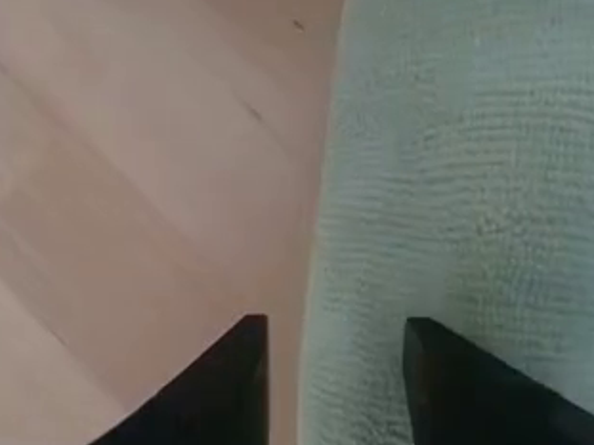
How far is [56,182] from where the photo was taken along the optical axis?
0.548 ft

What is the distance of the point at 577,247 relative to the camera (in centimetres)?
12.1

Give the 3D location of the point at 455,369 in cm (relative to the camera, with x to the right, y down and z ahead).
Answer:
(2.1, 2.0, 8.3)

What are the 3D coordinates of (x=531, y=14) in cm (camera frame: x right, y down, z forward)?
(4.5, -4.0, 12.0)

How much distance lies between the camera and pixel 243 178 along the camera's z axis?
15.9 cm

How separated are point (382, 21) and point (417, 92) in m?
0.017

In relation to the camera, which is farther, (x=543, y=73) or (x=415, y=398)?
(x=543, y=73)

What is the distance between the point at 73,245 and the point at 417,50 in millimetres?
102

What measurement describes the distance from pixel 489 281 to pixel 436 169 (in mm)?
24

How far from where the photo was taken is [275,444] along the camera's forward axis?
0.528 ft

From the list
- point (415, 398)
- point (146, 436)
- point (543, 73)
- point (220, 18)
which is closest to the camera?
point (146, 436)

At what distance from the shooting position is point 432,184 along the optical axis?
0.123m

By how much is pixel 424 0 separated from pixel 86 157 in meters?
0.094

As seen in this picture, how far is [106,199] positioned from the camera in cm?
16.5

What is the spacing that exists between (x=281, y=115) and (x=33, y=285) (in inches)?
3.24

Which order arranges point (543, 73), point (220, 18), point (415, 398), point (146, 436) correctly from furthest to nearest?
1. point (220, 18)
2. point (543, 73)
3. point (415, 398)
4. point (146, 436)

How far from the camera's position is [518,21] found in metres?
0.121

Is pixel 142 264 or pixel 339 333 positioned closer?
pixel 339 333

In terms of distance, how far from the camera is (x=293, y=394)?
0.160 metres

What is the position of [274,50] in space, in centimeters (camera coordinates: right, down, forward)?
(-0.6, -4.3, 15.6)

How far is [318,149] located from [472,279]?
0.054m

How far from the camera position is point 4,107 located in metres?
0.168

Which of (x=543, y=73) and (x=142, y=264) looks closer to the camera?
(x=543, y=73)
